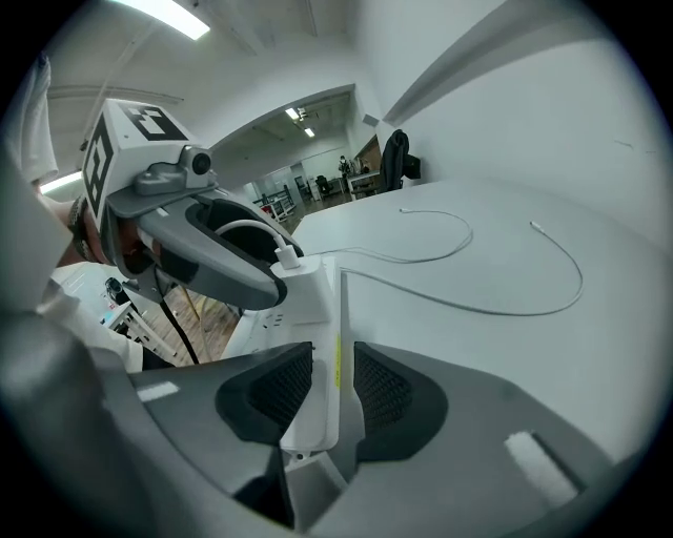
Out of the surface at [239, 285] and the charger at [296, 271], closest to the camera is the surface at [239, 285].
As the crow flies, the surface at [378, 270] to the charger at [296, 271] is 14 centimetres.
Of the surface at [460, 256] and the surface at [308, 313], the one sitting further away is the surface at [460, 256].
distance from the surface at [239, 285] to the surface at [460, 256] is roughly 25 centimetres
The vector from the surface at [308, 313] to the surface at [194, 251] has a length of 10 centimetres.
